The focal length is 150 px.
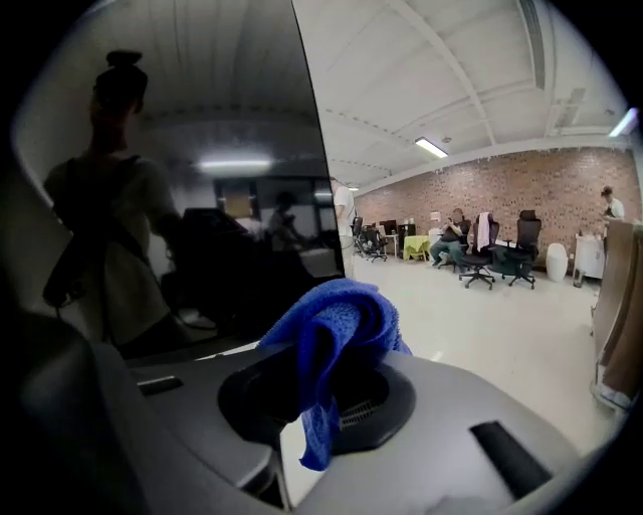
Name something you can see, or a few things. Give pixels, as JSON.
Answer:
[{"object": "cloth", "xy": [338, 326]}, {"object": "TV screen", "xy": [200, 222]}]

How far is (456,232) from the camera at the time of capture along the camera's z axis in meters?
2.590
